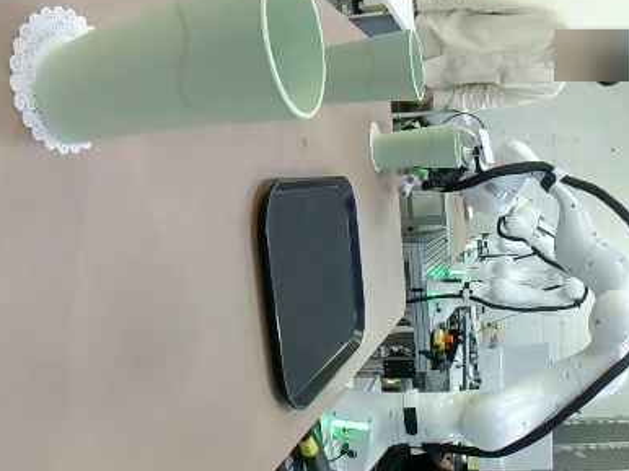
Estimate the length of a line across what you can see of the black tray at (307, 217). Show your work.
True size ≈ 26.4 cm
Edge pixels: (303, 179), (323, 388)
Size in pixels = √((323 − 303)² + (388 − 179)²) = 210 px
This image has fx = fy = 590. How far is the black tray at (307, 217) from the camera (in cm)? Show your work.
Depth = focal length × true size ÷ size in pixels = 590 × 26.4 ÷ 210 = 74.2 cm
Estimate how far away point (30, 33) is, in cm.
27.1
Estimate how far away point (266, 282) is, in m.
0.599
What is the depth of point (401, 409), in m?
1.209
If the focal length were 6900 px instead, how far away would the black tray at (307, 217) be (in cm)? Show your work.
Depth = focal length × true size ÷ size in pixels = 6900 × 26.4 ÷ 210 = 867.4 cm
